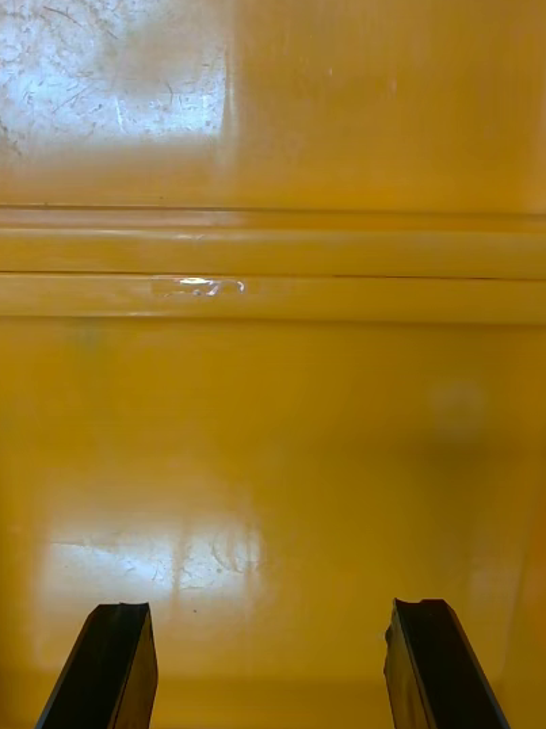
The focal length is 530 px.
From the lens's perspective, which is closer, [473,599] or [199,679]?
[473,599]

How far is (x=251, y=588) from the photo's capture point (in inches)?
11.47

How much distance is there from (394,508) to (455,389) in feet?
0.230

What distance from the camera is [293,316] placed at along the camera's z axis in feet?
0.599

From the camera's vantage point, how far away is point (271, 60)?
0.708 ft

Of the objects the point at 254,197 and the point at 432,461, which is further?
the point at 432,461

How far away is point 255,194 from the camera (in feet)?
0.757

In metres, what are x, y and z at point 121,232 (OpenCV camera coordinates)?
(-0.050, -0.043, 0.175)

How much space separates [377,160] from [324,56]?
1.82 inches

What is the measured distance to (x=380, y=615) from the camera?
0.295 m

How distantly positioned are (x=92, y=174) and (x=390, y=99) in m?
0.130

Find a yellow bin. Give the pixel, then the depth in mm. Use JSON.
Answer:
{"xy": [290, 462], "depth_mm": 268}

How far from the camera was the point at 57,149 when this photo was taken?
0.227 m

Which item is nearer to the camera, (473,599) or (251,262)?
(251,262)

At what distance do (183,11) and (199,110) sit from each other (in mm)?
37

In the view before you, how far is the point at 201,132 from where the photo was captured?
0.224 m

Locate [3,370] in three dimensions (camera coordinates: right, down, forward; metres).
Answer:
(-0.130, 0.003, 0.257)

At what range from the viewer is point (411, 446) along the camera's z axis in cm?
26.4
